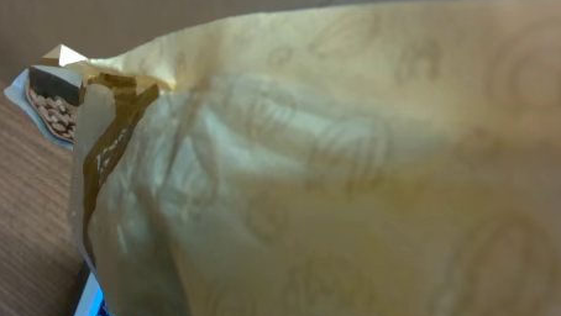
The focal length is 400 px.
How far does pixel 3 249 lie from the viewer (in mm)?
208

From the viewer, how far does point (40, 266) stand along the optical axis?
0.215 meters

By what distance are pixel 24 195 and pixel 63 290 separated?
2.67 inches

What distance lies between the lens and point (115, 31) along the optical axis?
0.244 meters

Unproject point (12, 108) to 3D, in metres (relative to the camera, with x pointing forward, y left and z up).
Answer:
(0.270, 0.195, 0.037)

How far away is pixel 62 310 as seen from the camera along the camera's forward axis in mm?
208

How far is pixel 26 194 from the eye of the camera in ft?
0.776

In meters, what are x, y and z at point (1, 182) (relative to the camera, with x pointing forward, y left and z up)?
(0.231, 0.174, -0.015)

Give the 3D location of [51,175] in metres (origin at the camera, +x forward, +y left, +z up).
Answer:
(0.256, 0.156, -0.012)

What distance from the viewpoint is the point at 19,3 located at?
256mm

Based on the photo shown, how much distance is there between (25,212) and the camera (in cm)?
22.9

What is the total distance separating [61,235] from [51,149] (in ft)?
0.226

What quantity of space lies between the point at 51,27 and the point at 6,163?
0.097 m

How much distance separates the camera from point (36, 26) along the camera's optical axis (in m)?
0.260

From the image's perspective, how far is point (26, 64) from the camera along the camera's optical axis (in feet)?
0.914
